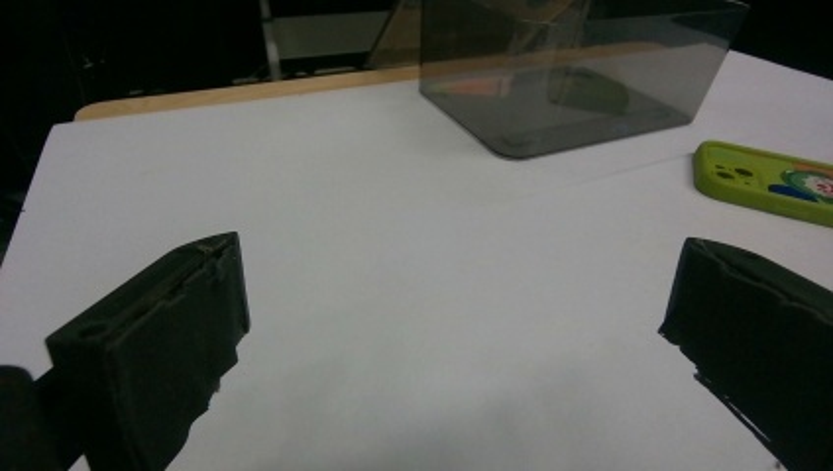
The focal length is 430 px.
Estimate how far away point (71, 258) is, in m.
0.225
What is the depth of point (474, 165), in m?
0.318
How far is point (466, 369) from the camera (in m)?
0.183
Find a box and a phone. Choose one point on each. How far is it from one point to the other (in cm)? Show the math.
Box: at (556, 73), depth ≈ 28.7 cm
Phone: at (778, 183), depth ≈ 29.7 cm
Difference across the image ≈ 17.6 cm
Depth difference = 29.7 − 28.7 = 1.0 cm
Straight-line distance = √(difference across the image² + depth difference²) = √(17.6² + 1.0²) = 17.6 cm
